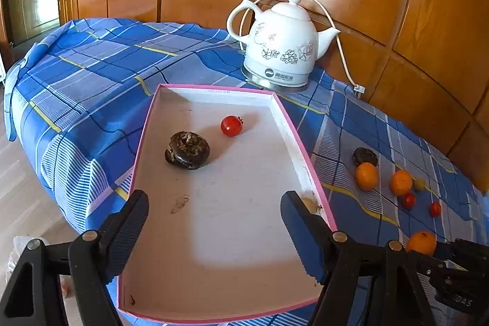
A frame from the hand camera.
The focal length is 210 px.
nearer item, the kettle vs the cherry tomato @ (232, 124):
The cherry tomato
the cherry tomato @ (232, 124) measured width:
28 mm
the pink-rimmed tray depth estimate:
166 mm
